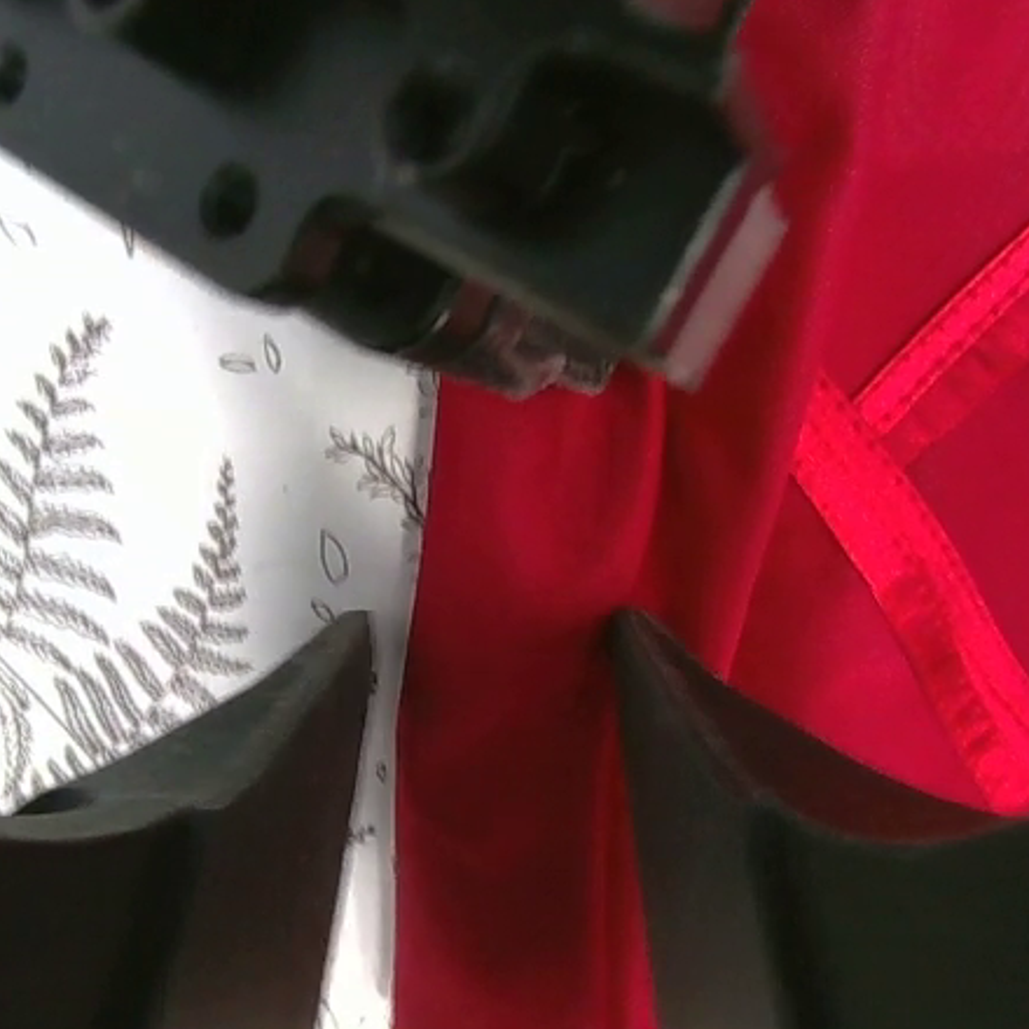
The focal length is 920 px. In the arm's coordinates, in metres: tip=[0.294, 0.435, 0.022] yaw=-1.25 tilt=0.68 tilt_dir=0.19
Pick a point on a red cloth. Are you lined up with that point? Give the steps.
Red cloth: pixel (999, 606)
Going straight down, the gripper lands at: (490, 631)
Offset right in the image ≈ 0.090 m
Offset up in the image ≈ 0.001 m
Image right, in the arm's axes = (cos(yaw), sin(yaw)) = (cos(-1.25), sin(-1.25)) = (0.315, -0.949)
Image up, in the arm's axes = (-sin(yaw), cos(yaw)) = (0.949, 0.315)
Move = offset right × image right + offset up × image up = 0.090 × (0.315, -0.949) + 0.001 × (0.949, 0.315) = (0.029, -0.085) m
Goal = tip + move = (0.294, 0.435) + (0.029, -0.085) = (0.323, 0.350) m
Length of the move = √(0.029² + (-0.085)²) = 0.090 m
Lined up (within 0.02 m)? 0.090 ≥ 0.02, so no
